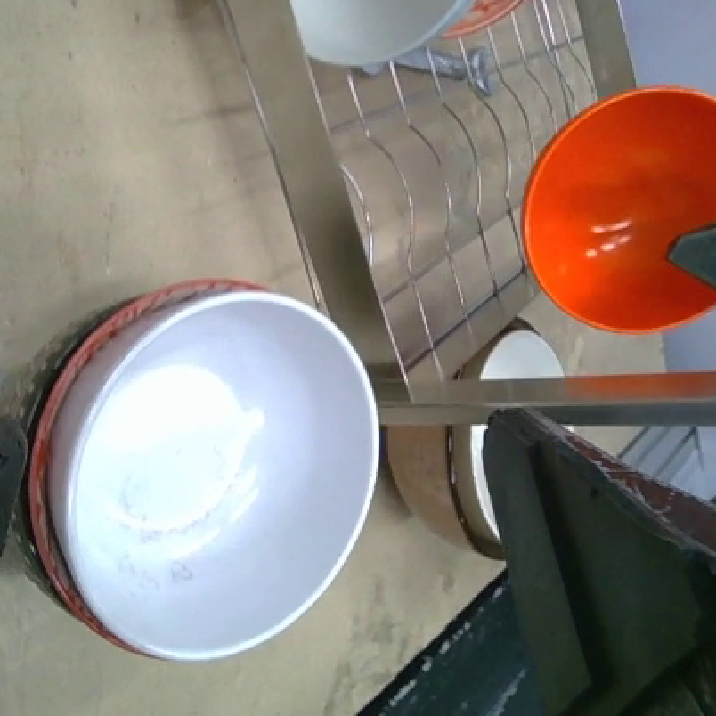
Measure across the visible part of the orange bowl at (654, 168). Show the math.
True span: about 10.9 cm
Edge pixels: (581, 319), (703, 95)
Span in pixels = sqrt((703 - 581)^2 + (319 - 95)^2) = 255 px
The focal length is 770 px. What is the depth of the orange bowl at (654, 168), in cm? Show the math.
Depth = focal length * true span / span in pixels = 770 * 10.9 / 255 = 32.9 cm
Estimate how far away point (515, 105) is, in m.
0.58
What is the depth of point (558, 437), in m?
0.12
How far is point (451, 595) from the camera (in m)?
0.48
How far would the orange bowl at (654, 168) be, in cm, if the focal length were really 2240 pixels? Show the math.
Depth = focal length * true span / span in pixels = 2240 * 10.9 / 255 = 95.7 cm
